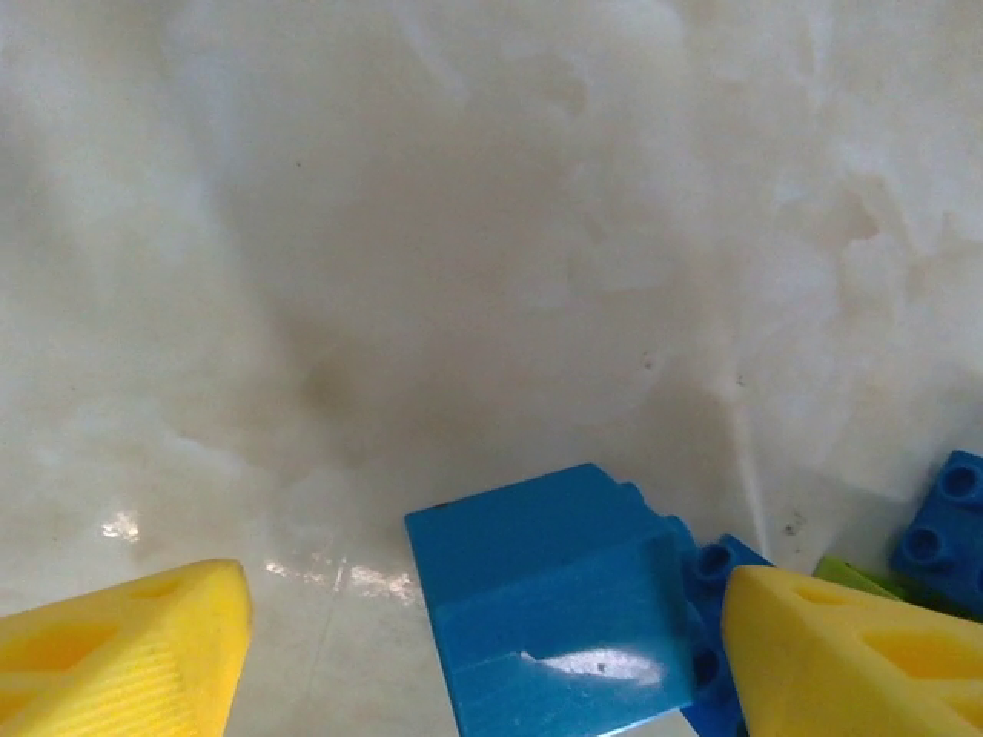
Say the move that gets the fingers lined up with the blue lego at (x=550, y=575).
9 mm right and 7 mm up.
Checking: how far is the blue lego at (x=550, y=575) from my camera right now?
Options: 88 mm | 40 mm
88 mm
